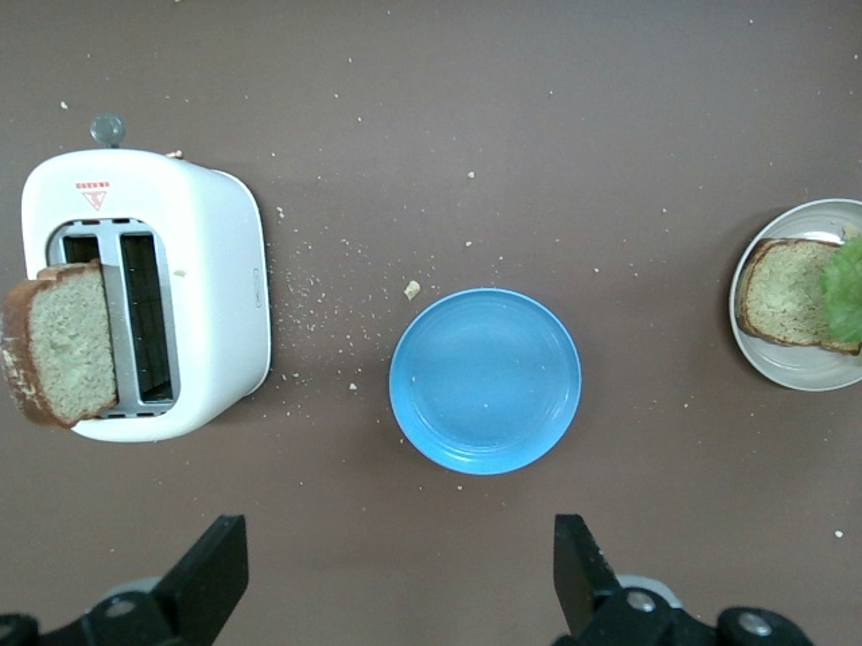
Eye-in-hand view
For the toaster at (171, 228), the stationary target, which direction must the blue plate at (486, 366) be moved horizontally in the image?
Left

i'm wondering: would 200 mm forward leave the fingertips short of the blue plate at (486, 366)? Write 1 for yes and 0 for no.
1

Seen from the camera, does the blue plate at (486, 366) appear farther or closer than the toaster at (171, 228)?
Farther

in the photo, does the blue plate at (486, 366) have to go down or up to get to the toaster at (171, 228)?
Up

